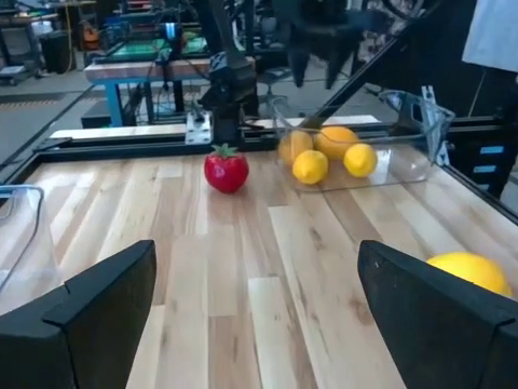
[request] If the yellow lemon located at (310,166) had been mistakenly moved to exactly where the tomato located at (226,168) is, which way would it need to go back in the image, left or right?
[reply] right
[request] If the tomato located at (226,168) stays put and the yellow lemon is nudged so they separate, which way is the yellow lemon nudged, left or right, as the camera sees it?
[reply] right
